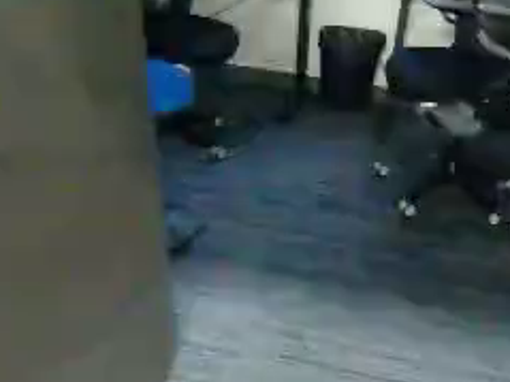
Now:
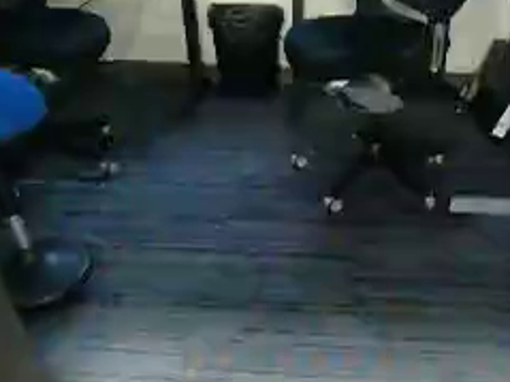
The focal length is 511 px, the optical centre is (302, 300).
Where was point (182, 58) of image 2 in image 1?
[291, 69]
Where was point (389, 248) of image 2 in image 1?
[451, 253]
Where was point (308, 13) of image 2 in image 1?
[408, 42]
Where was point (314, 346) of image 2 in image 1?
[375, 319]
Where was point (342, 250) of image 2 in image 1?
[409, 248]
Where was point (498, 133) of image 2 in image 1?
out of view
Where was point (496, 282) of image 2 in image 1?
out of view
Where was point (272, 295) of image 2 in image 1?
[343, 275]
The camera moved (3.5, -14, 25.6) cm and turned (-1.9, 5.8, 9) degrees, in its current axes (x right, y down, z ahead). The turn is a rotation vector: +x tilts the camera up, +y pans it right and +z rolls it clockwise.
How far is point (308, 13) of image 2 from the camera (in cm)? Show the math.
Match in image 1: (408, 42)
Lens distortion: small
Without the rotation = (408, 42) rotated by (1.9, -5.8, -9) degrees = (314, 14)
Parallax in x = 314 - 308 = 6 px, too small to triangulate
Estimated depth ≈ 267.5 cm
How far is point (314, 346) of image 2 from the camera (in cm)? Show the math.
Match in image 1: (375, 319)
Lens distortion: small
Without the rotation = (375, 319) rotated by (1.9, -5.8, -9) degrees = (324, 294)
Parallax in y = 294 - 346 = -52 px
Pixels from centre = 294 - 300 = -6 px
Depth = (focal length * move down - pixels from centre * move ahead) / parallax = (511 * (-14) - (-6) * 25.6) / (-52) = (-7154 - (-153.6)) / (-52) = -7000.4 / (-52) = 134.6 cm
